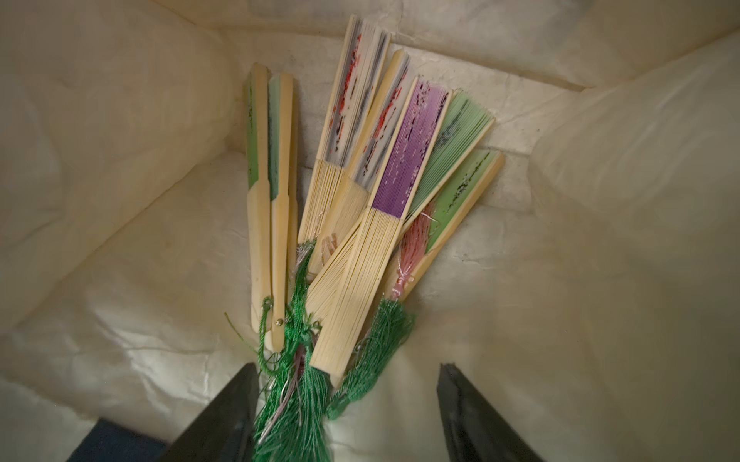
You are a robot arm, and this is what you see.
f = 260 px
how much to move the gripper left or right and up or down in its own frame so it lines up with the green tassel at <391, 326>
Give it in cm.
2.1 cm to the right and 3.8 cm down
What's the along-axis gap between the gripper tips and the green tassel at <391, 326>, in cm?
6.2 cm
